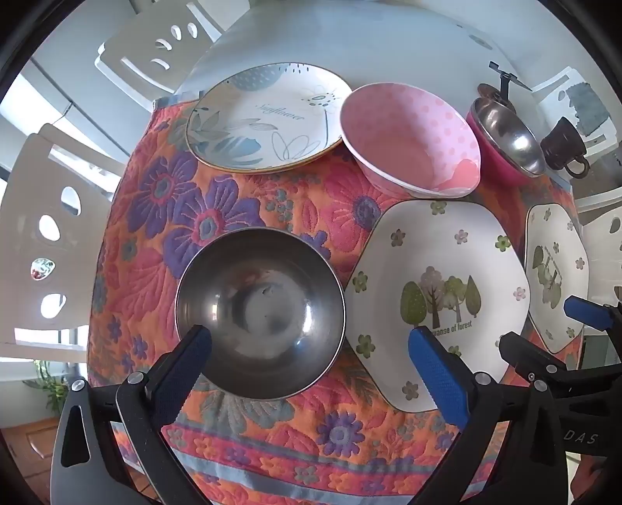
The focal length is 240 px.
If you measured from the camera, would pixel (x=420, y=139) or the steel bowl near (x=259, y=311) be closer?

the steel bowl near (x=259, y=311)

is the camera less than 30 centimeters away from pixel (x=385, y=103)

yep

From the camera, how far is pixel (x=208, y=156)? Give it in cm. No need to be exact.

about 22 centimeters

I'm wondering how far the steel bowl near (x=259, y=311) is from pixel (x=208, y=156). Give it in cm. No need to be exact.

about 17 centimeters

